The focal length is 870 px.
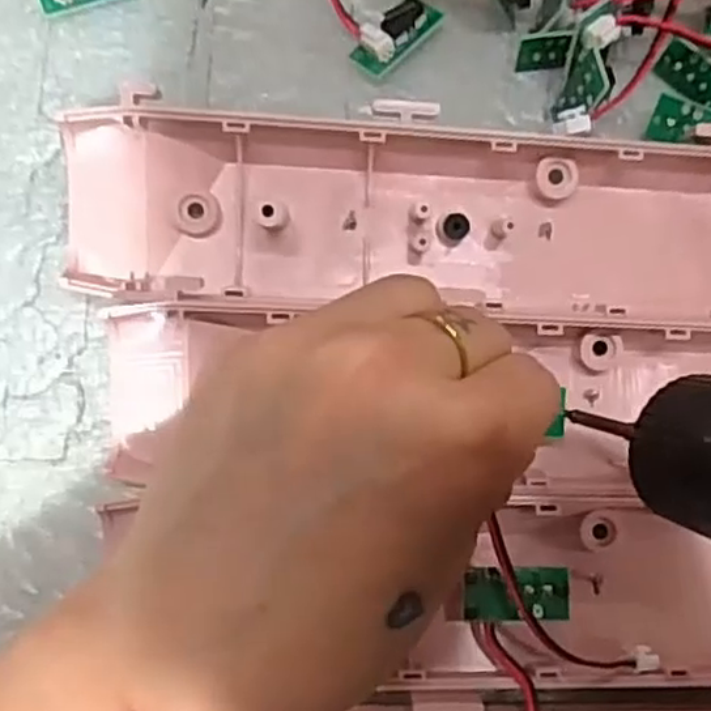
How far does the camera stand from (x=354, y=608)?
0.159 m

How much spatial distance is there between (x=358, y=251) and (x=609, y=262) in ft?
0.264

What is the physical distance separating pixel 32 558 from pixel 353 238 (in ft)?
0.426

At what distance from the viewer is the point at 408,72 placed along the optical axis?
276mm

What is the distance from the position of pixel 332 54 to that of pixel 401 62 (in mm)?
22

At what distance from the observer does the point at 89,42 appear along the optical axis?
0.904ft

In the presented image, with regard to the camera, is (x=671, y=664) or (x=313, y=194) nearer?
(x=671, y=664)

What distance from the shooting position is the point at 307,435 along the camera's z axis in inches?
6.26

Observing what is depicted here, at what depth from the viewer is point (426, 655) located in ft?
0.765

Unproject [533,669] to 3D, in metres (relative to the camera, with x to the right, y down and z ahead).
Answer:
(0.049, 0.085, 0.225)

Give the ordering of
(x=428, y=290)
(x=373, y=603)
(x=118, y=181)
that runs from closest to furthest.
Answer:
(x=373, y=603), (x=428, y=290), (x=118, y=181)

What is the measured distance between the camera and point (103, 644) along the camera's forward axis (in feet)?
0.538

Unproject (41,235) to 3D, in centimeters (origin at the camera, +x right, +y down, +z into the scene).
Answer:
(-9.0, -3.3, 26.4)

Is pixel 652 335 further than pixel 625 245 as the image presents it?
No

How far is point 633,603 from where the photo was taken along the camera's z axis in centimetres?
24.3

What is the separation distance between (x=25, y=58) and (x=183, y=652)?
192 mm

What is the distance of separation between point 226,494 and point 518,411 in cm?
5.8

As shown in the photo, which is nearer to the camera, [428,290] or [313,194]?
[428,290]

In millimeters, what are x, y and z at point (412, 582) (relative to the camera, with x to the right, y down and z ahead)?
(11, 43, 161)

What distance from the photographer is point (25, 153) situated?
0.269m

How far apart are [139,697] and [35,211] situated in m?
0.158

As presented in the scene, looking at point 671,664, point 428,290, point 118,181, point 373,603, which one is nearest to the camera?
point 373,603

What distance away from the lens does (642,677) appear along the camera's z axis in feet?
0.745
